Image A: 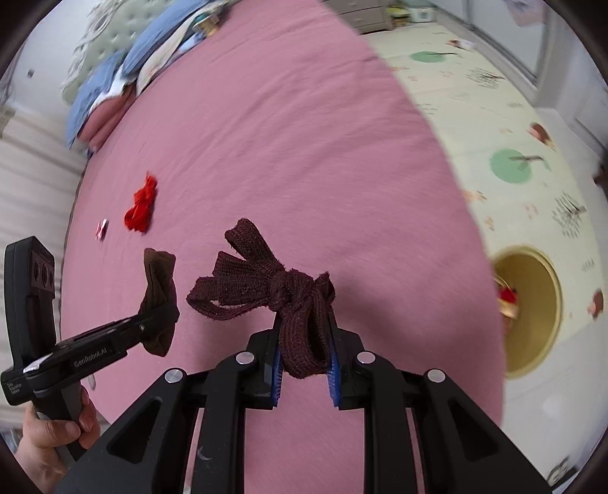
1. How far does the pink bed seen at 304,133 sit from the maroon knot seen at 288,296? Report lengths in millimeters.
249
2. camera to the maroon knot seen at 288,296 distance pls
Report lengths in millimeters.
116
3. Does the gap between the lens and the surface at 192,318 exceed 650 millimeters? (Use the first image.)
no
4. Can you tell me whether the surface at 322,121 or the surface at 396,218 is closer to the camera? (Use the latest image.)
surface at 396,218
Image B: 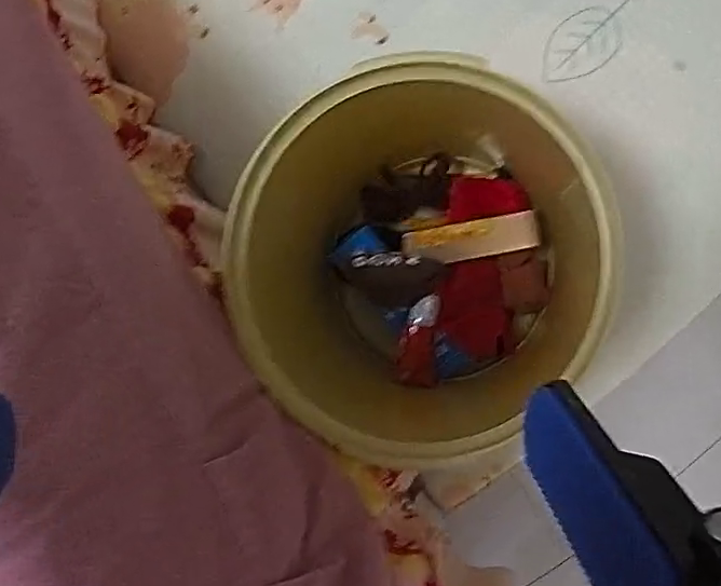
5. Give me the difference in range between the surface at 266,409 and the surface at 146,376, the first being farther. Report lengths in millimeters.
105
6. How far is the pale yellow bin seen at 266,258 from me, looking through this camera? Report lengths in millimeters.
517
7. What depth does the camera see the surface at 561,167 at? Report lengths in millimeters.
472
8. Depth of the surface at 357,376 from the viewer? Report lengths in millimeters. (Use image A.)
72
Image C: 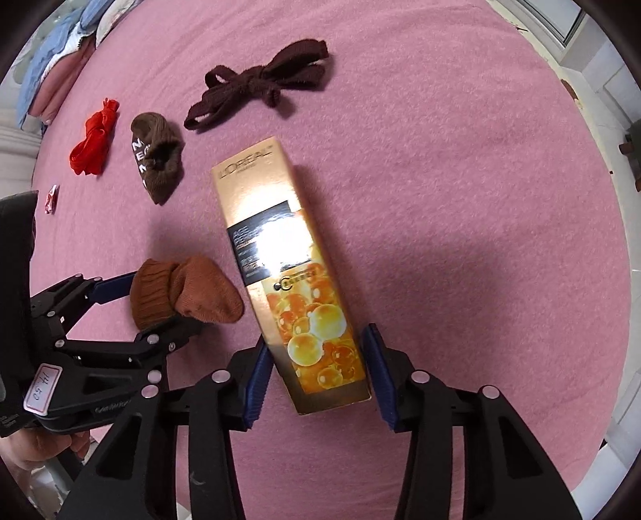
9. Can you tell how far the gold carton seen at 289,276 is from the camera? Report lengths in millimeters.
99
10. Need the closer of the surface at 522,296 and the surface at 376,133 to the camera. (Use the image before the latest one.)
surface at 376,133
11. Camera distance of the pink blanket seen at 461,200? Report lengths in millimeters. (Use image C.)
110
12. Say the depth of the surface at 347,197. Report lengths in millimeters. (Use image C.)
126
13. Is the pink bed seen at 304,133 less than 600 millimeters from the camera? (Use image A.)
yes
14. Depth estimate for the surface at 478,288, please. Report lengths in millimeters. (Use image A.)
174
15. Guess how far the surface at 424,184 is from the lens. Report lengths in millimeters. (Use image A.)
214
